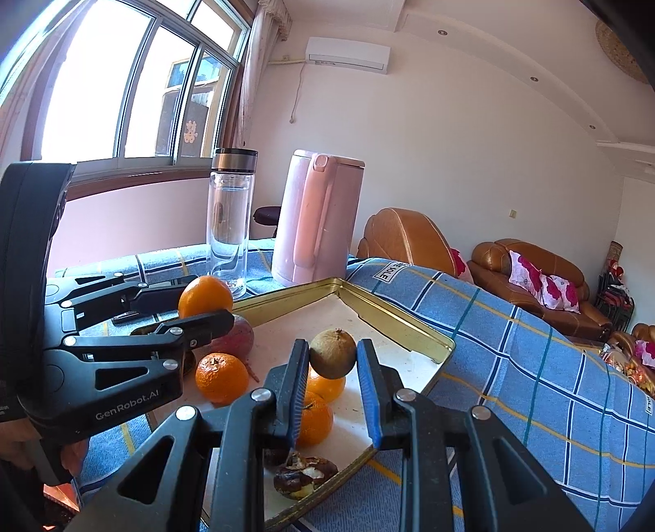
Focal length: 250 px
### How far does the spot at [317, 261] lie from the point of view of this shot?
39.7 centimetres

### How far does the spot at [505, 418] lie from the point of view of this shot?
20.3 centimetres

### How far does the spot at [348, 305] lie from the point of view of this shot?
35.5 centimetres

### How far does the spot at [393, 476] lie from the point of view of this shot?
15.1 centimetres

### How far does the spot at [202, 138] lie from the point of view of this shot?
167.5 centimetres

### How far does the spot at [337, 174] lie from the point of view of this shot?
33.5 centimetres

